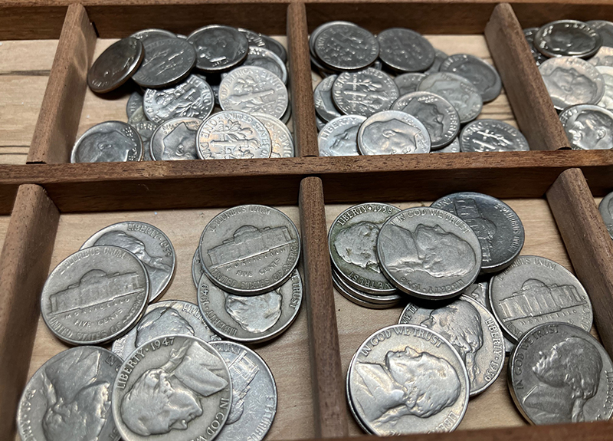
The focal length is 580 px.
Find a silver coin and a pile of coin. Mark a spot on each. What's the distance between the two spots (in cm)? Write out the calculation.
Silver coin: pixel (408, 381), depth: about 10.3 cm
Pile of coin: pixel (191, 98), depth: about 13.4 cm
Gap across the image: about 7.2 cm
Depth gap = 13.4 - 10.3 = 3.1 cm
Distance = sqrt(gap across the image^2 + depth gap^2) = sqrt(7.2^2 + 3.1^2) = 7.8 cm
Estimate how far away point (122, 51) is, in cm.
13.4
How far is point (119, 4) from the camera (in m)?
0.136
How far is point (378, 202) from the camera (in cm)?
12.3
